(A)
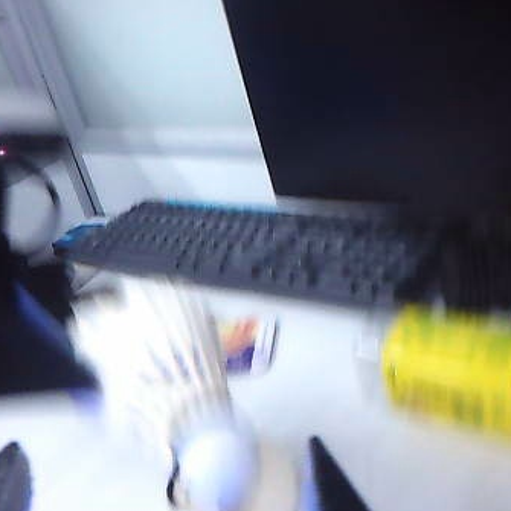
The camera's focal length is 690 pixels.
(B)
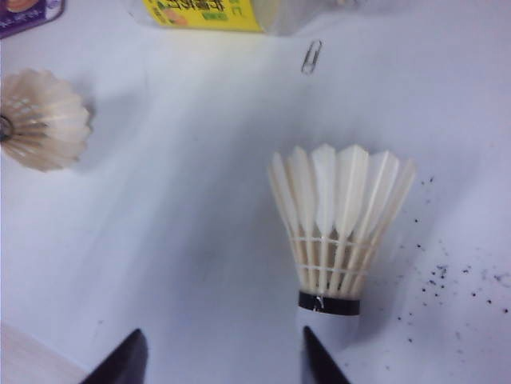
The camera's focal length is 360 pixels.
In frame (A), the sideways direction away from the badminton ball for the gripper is right.
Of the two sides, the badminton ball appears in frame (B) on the left.
